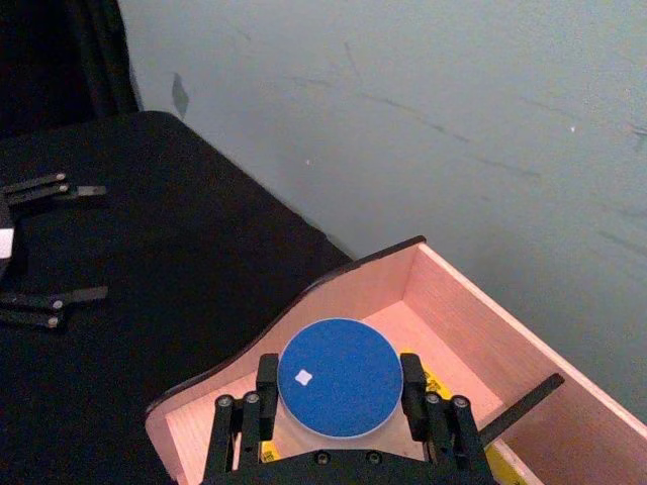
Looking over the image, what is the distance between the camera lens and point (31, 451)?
0.27 m

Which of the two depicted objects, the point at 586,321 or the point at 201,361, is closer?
the point at 586,321

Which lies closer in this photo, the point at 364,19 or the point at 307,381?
the point at 307,381

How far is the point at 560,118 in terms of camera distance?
9.10 inches

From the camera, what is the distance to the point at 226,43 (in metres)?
0.48

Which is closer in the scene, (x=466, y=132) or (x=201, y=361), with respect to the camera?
(x=466, y=132)

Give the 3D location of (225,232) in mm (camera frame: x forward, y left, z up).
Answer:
(470, 112, 12)

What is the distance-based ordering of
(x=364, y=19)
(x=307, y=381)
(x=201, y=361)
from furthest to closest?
(x=201, y=361)
(x=364, y=19)
(x=307, y=381)

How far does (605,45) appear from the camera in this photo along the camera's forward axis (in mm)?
202

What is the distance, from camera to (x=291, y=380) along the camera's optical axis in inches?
5.93

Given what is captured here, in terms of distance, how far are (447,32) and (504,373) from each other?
21.9 centimetres

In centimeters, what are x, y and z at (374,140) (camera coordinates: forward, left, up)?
(35.6, -4.8, 9.1)

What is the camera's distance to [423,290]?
267 millimetres

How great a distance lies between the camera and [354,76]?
13.56 inches

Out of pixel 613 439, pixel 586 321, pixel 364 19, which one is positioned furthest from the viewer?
pixel 364 19

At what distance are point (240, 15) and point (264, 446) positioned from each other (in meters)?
0.43

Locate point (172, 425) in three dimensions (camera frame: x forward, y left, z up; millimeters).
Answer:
(211, 80, -98)

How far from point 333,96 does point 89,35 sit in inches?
23.35

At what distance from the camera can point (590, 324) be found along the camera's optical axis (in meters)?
0.27

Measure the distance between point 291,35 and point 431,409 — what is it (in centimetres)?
36.8

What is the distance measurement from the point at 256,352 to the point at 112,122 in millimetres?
607

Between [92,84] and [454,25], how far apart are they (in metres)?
0.74

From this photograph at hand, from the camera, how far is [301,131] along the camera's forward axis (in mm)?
437
